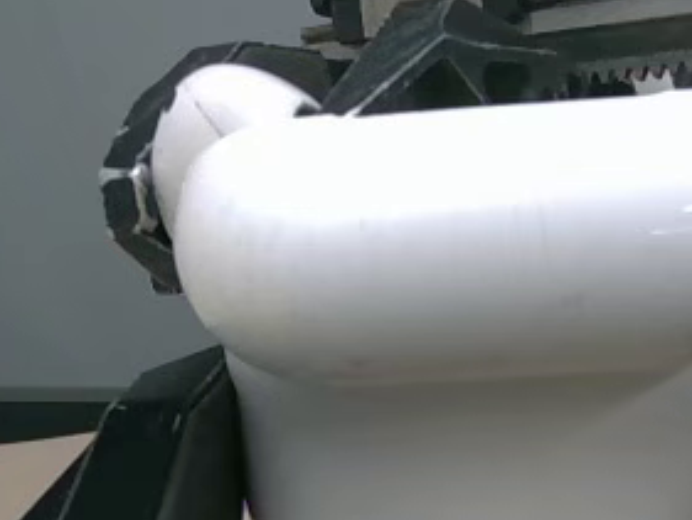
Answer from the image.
(1) distance from camera to the glossy white rounded earbud case at (508, 361)?
A) 12 centimeters
B) 7 centimeters
Solution: B
(2) Is point (343, 156) nearer than 3 centimeters to the camera or not?
A) No
B) Yes
Solution: A
(3) The glossy white rounded earbud case at (508, 361) is how far from point (222, 166)?
A) 9 centimeters
B) 5 centimeters
C) 1 centimeter
D) 3 centimeters
Solution: D
(4) Measure the straight-line distance from point (442, 208) to point (350, 319). Answer in centimetres. Roughly is fine.
Solution: 1 centimeter
